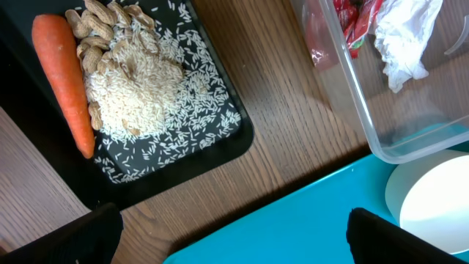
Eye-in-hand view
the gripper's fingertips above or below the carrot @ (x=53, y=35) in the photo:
Below.
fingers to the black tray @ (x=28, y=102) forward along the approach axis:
5.6 in.
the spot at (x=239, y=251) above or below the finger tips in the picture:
Below.
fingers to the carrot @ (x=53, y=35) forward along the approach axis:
5.5 in.
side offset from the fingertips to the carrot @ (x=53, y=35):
Left: 6.0 in.
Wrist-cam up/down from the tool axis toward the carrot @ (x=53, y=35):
Up.
